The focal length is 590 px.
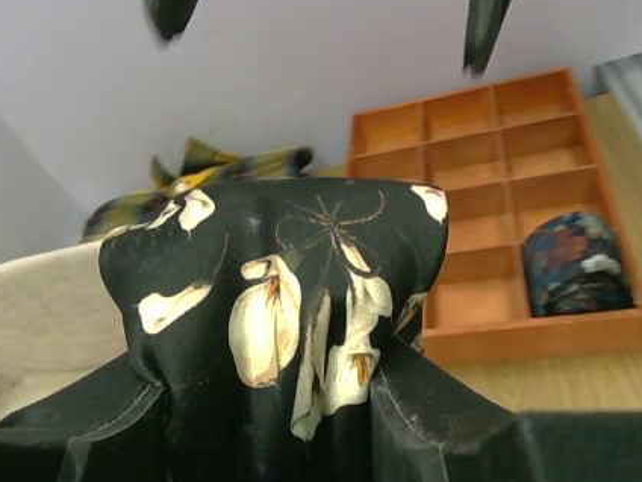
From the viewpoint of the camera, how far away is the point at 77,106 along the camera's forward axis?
773 mm

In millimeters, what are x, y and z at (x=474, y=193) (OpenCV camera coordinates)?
(157, -49, 608)

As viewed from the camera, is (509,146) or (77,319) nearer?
(77,319)

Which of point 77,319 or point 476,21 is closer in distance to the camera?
point 476,21

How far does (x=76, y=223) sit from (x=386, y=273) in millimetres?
877

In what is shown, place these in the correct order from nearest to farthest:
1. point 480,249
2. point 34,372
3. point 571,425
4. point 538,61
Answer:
point 571,425
point 480,249
point 34,372
point 538,61

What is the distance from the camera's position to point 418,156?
0.681m

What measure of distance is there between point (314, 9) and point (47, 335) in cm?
46.0

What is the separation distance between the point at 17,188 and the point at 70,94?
0.485ft

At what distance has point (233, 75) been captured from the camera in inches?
28.92

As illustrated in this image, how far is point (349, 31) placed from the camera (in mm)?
691

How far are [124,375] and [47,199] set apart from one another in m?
0.832

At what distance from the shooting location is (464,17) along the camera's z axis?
0.676m

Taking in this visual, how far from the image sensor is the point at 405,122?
2.424ft

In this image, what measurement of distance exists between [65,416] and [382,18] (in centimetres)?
67.3

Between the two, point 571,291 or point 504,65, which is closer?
point 571,291

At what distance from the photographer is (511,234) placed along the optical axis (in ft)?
1.931

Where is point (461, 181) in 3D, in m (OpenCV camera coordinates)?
(0.158, -0.068, 0.671)

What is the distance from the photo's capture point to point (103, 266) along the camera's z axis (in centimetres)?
10.5

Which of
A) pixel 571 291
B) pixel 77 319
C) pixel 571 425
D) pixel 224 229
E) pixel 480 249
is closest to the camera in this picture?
pixel 571 425

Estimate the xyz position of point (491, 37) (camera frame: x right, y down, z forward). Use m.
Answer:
(0.039, -0.046, 0.134)

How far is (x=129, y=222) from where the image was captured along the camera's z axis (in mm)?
756
